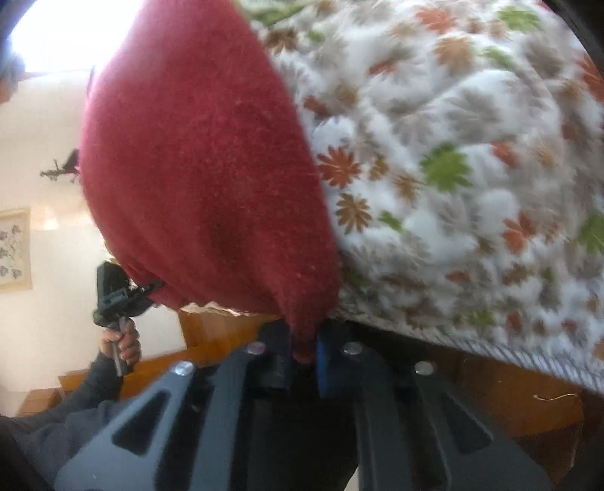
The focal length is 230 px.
Would you say pixel column 334, row 354 sits under 0.2 m away from the camera?
Yes

Report the depth value at pixel column 157, row 331. In m, please. Round it.
2.1

Determine whether pixel column 198, row 336 is positioned at a distance of less than 4 m from the camera.
Yes

Does pixel column 159, row 389 or pixel column 167, row 343 sit farther from the camera?
pixel column 167, row 343

Please compute the straight-line distance between pixel column 167, row 343 and pixel column 159, row 389. In m, please. Round it.
2.9

